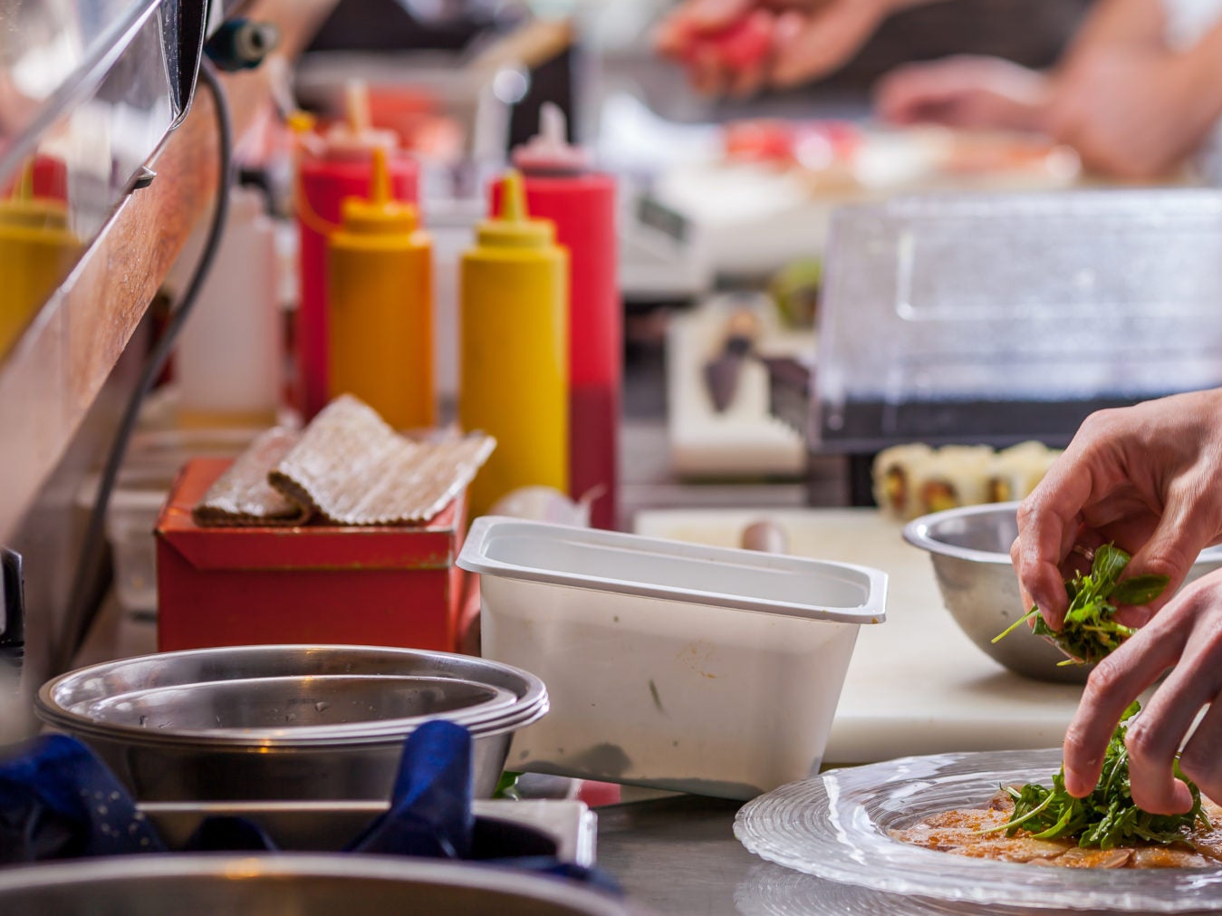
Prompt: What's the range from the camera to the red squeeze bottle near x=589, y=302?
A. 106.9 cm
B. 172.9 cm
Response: B

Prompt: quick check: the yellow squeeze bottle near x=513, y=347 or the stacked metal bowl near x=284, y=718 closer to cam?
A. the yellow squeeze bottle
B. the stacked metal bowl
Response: B

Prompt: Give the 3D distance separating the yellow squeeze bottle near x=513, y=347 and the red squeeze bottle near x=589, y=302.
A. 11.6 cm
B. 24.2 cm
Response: A

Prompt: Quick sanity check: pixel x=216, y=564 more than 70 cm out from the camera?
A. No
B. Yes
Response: B

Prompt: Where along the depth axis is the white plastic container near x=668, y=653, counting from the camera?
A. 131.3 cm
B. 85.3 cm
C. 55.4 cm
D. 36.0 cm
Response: A

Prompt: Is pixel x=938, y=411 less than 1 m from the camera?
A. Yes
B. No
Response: B

